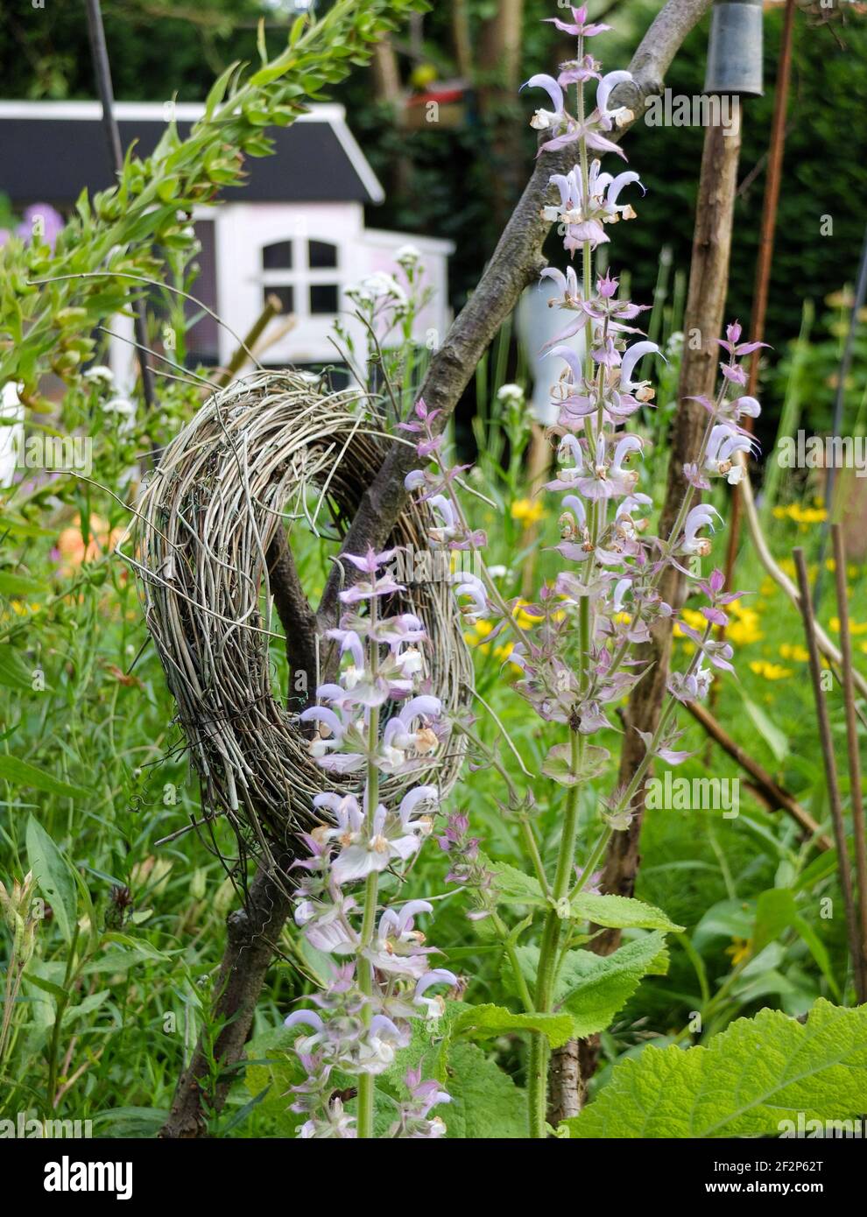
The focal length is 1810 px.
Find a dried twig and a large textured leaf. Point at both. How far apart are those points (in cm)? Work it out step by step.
Dried twig: at (760, 777), depth ≈ 155.0 cm
Large textured leaf: at (595, 980), depth ≈ 115.0 cm
Offset in the image plane ≈ 19.9 cm
Depth offset = 155.0 − 115.0 = 40.0 cm
Straight-line distance = √(offset in the image plane² + depth offset²) = √(19.9² + 40.0²) = 44.7 cm
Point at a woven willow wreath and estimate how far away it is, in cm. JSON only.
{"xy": [233, 599], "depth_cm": 110.4}
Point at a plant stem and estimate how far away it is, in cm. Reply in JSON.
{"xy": [370, 910], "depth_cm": 94.7}
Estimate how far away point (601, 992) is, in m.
1.144
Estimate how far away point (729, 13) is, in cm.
131.9
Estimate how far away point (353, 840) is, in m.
0.941
